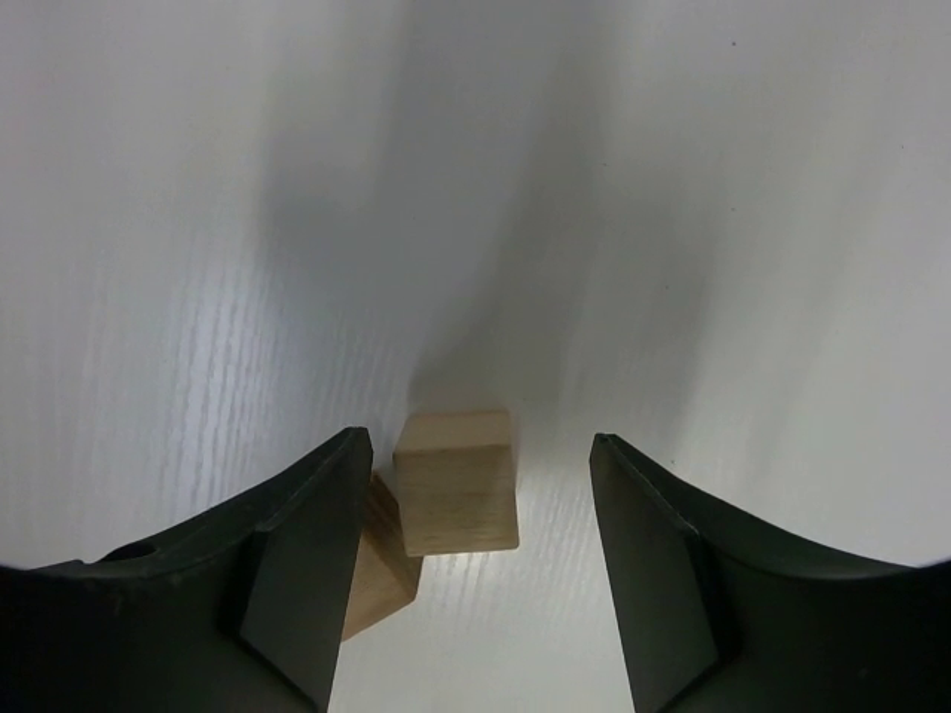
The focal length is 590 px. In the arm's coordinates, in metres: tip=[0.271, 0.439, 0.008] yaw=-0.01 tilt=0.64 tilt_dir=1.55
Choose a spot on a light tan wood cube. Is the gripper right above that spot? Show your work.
Light tan wood cube: at (453, 459)
Spot straight below the gripper: (475, 448)
Offset right in the picture ≈ -0.005 m
Offset up in the picture ≈ 0.001 m
Picture right, in the arm's axes = (cos(yaw), sin(yaw)) = (cos(-0.01), sin(-0.01)) = (1.000, -0.010)
Picture up, in the arm's axes = (-sin(yaw), cos(yaw)) = (0.010, 1.000)
Move = offset right · picture right + offset up · picture up = -0.005 · (1.000, -0.010) + 0.001 · (0.010, 1.000) = (-0.005, 0.001) m
Target = tip + move = (0.271, 0.439) + (-0.005, 0.001) = (0.266, 0.440) m
Distance to move = √((-0.005)² + 0.001²) = 0.005 m
Lined up (within 0.02 m)? 0.005 < 0.02, so yes
